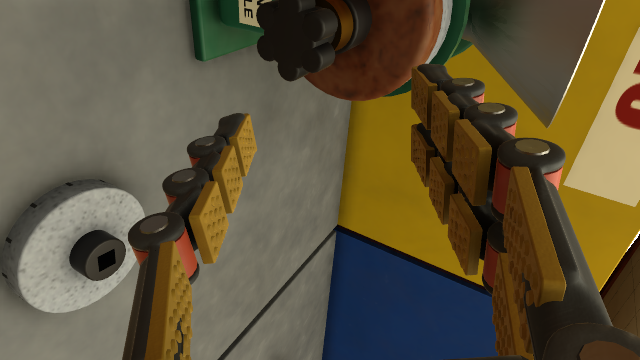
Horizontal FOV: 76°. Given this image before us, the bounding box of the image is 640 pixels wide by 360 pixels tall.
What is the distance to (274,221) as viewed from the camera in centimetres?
74.4

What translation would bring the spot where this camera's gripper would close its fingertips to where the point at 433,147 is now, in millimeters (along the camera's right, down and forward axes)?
(40, 3, -5)

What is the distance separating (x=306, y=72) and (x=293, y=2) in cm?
4.3

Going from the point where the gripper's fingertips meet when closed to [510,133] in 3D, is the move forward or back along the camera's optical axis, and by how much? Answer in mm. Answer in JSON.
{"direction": "back", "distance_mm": 49}

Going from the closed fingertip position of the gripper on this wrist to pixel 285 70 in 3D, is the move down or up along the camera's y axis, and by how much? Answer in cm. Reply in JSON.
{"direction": "up", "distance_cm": 5.0}

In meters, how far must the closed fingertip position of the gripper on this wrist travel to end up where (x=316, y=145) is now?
0.625

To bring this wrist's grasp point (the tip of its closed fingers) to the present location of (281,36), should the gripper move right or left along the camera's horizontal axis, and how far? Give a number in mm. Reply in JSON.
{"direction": "left", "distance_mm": 27}

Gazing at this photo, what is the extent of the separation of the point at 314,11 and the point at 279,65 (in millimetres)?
39

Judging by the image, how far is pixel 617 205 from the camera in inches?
27.52

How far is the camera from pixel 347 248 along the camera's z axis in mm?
1084

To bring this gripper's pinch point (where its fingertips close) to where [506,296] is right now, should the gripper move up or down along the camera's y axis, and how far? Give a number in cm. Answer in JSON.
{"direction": "down", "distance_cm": 4.3}

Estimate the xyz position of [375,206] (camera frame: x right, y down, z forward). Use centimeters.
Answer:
(13.1, 6.2, 97.0)

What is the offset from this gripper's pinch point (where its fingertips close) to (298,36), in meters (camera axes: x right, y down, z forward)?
(-0.017, -0.066, 0.065)

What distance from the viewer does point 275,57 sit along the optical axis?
0.248 meters

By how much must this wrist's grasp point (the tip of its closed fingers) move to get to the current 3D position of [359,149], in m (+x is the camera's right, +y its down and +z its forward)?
(0.083, -0.052, 0.750)

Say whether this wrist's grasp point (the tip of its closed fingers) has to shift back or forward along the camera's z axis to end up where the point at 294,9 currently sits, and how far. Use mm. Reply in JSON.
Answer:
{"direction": "forward", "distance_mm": 59}

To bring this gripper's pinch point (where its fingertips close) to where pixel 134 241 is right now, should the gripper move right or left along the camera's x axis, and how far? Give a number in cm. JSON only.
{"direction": "left", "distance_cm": 5.3}

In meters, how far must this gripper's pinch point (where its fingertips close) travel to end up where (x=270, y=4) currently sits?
0.113

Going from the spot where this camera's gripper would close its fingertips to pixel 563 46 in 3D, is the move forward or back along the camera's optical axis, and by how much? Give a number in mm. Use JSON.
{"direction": "forward", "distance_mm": 99}

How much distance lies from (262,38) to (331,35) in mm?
42
